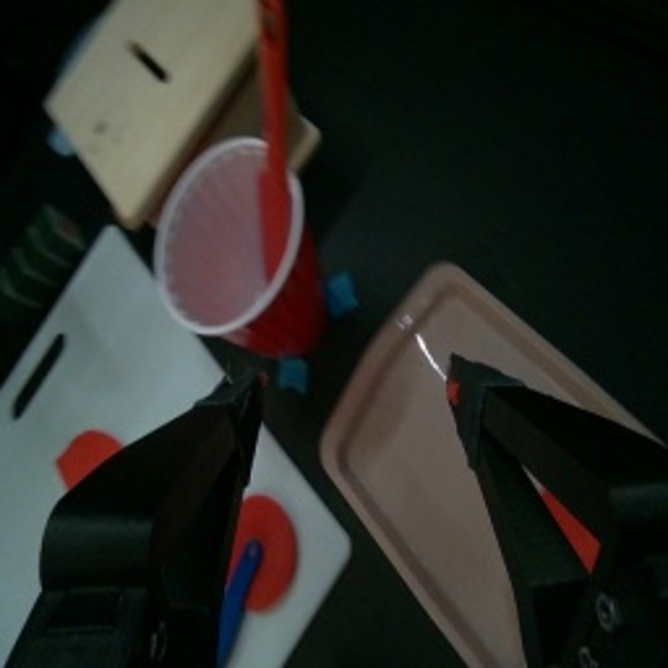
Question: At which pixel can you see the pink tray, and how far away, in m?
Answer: (439,470), 0.277 m

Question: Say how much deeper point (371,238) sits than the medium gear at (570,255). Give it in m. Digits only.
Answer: Not in this picture.

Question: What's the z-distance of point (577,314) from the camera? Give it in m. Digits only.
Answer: 0.275

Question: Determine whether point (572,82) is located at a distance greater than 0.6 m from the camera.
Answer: No.

